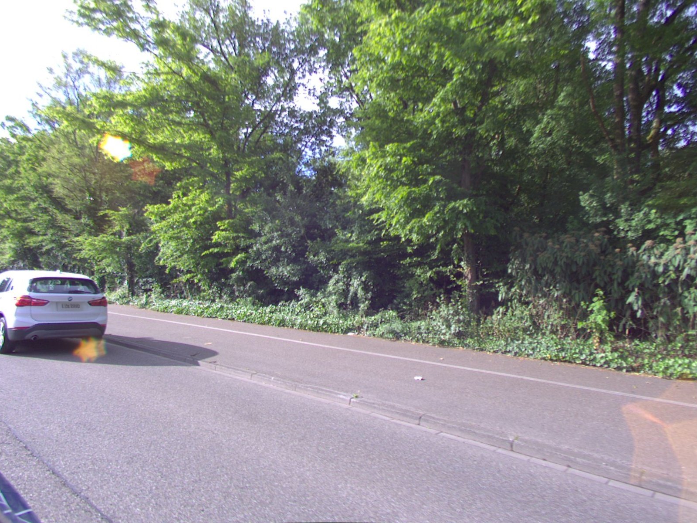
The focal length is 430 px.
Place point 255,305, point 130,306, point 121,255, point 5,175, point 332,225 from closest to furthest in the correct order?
1. point 130,306
2. point 332,225
3. point 255,305
4. point 121,255
5. point 5,175

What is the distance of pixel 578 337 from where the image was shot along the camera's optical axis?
28.9 ft

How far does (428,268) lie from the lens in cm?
1143

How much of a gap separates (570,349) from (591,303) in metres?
1.30

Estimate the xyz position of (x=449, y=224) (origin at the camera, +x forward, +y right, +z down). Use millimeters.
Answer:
(8667, 1994, -709)

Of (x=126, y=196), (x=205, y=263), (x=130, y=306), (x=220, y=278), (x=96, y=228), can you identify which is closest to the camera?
(x=130, y=306)

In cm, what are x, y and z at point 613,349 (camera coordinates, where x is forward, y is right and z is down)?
(774, 459, 148)

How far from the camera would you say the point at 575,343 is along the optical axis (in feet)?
29.2

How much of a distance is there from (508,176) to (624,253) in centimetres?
388

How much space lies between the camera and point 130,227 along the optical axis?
68.7 ft

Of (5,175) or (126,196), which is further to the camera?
(5,175)

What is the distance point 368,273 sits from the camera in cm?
1233

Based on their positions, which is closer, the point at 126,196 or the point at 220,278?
the point at 220,278

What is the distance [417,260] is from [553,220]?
3.95 metres

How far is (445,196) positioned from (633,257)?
3.69 meters

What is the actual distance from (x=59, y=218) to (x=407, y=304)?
23.1 metres

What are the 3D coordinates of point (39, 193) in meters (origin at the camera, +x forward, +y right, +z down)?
(24.52, -17.91, -3.81)

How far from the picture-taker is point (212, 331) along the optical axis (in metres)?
12.0

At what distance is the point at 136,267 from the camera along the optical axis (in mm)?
20979

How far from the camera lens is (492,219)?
391 inches

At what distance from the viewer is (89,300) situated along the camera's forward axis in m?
7.33

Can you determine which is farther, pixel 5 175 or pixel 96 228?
pixel 5 175

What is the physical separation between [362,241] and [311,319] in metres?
2.53
